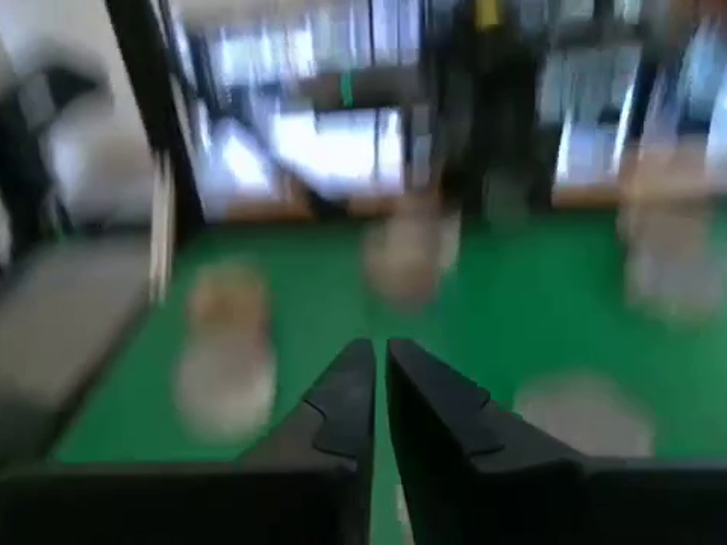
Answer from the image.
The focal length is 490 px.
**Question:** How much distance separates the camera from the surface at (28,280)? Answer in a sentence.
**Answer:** The camera is 61cm from the surface at (28,280).

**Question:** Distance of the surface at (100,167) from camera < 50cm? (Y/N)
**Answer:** N

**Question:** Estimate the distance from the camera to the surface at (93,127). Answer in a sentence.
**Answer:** It's roughly 67cm from the lens.

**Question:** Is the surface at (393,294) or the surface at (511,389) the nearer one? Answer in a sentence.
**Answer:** It's the surface at (511,389).

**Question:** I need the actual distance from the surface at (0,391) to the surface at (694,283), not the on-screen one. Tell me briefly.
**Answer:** About 64cm, straight-line.

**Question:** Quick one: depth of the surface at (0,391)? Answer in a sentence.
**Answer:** That's 44cm.

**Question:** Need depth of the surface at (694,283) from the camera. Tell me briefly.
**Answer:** Depth: 44cm.

